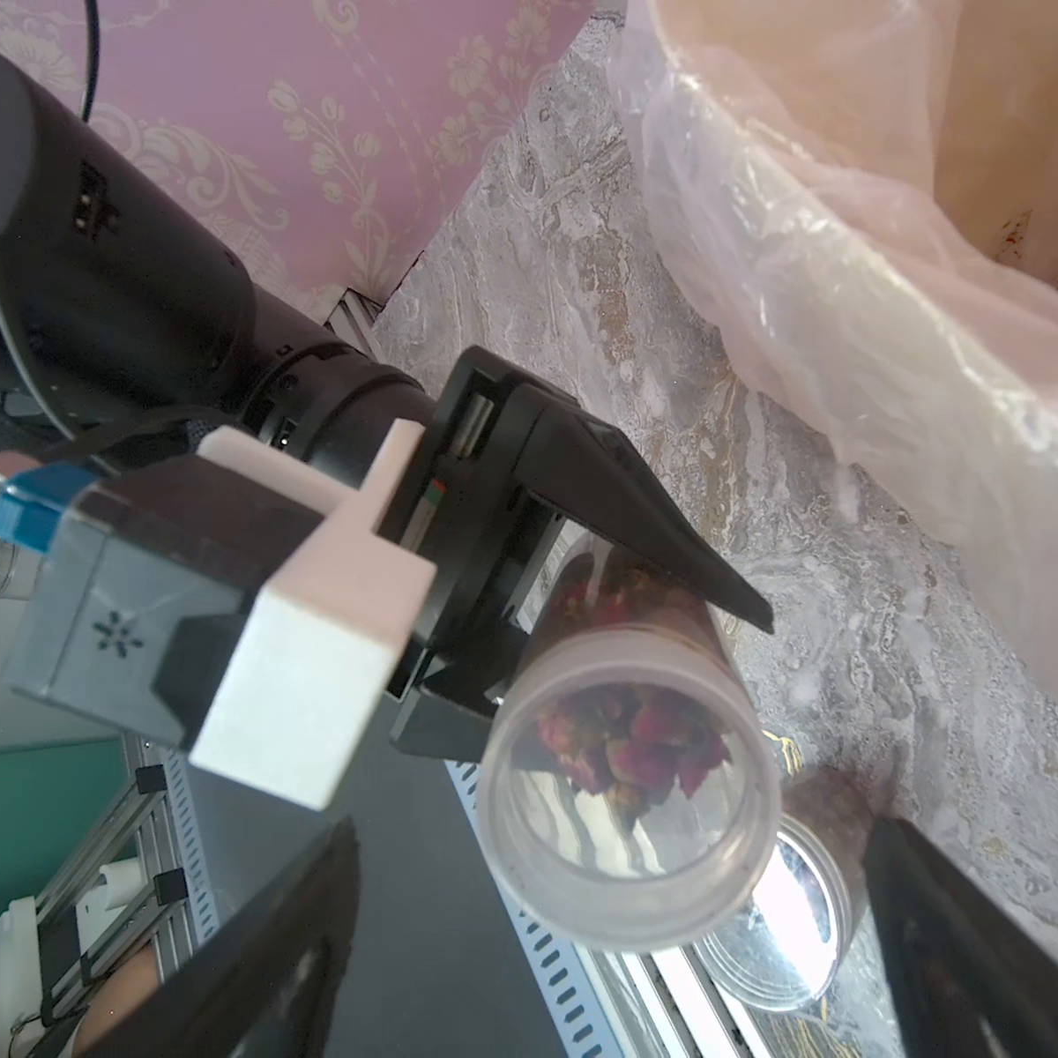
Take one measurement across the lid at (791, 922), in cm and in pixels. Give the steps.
Real size ≈ 6.8 cm
Edge pixels: (738, 998), (835, 862)
Size in pixels = √((835 − 738)² + (998 − 862)²) = 167 px
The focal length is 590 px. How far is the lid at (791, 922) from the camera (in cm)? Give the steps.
Distance from the camera = focal length × real size ÷ size in pixels = 590 × 6.8 ÷ 167 = 24.0 cm
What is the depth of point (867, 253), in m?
0.105
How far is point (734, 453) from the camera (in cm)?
39.7
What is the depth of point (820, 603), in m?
0.355
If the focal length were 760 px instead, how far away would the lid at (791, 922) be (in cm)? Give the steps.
Distance from the camera = focal length × real size ÷ size in pixels = 760 × 6.8 ÷ 167 = 30.9 cm
